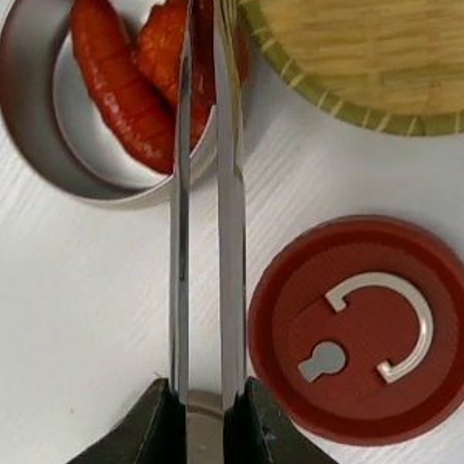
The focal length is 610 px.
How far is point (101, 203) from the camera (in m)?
0.278
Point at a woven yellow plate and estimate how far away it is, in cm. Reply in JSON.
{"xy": [410, 31], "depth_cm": 26.9}
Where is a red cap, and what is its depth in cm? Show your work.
Position in the image: (365, 310)
Edge pixels: (367, 217), (367, 444)
Apparent size = 444 - 217 = 227 px
Real size ≈ 11.4 cm
Depth = focal length × real size / apparent size = 610 × 11.4 / 227 = 30.6 cm
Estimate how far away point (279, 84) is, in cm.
29.8
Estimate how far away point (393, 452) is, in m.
0.322
